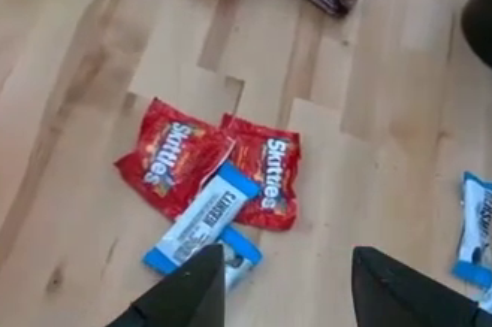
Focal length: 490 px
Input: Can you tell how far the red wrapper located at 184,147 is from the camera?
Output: approximately 35.7 centimetres
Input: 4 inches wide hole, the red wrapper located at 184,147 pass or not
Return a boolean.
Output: true
